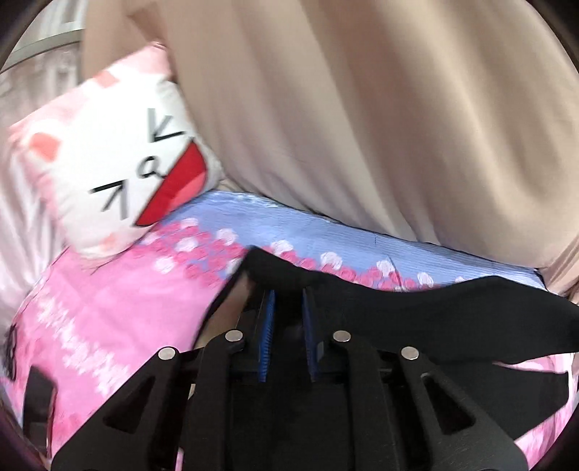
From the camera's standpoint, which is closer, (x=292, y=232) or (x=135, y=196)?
(x=135, y=196)

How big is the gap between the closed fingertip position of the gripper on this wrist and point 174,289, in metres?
0.21

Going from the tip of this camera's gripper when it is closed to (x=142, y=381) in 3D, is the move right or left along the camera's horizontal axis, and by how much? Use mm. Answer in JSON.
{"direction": "left", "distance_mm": 46}

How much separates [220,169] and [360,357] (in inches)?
17.15

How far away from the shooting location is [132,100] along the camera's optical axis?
224 millimetres

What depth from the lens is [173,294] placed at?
0.863 feet

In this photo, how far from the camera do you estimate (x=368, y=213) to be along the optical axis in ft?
1.23

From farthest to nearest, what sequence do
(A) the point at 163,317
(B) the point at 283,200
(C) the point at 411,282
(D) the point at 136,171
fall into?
(B) the point at 283,200
(C) the point at 411,282
(D) the point at 136,171
(A) the point at 163,317

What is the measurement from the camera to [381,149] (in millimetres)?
275

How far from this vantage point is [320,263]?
331mm

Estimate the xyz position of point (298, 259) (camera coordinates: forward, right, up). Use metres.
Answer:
(0.335, 0.017, -0.035)

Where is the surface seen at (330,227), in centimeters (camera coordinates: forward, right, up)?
(39.4, 7.8, 1.5)

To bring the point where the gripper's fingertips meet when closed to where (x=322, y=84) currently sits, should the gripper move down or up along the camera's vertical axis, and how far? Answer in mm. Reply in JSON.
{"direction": "up", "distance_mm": 225}

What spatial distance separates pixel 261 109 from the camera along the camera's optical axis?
0.29 meters

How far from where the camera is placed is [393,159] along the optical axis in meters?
0.28

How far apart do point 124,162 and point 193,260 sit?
0.608 feet

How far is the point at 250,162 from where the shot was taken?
1.252 ft

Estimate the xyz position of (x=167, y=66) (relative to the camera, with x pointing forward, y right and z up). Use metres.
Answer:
(0.258, -0.210, 0.295)

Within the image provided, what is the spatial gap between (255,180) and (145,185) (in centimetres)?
20.4

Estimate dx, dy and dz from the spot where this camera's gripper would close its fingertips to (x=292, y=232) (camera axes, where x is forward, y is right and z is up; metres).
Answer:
(0.245, 0.008, 0.040)

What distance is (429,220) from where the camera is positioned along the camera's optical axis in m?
0.34

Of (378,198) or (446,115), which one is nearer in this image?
(446,115)

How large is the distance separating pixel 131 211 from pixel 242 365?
0.34 metres

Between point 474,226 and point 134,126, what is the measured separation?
57.7 centimetres

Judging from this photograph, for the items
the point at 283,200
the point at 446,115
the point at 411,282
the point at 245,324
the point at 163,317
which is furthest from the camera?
the point at 283,200

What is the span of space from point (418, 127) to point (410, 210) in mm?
160

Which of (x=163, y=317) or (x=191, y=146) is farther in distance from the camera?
(x=191, y=146)
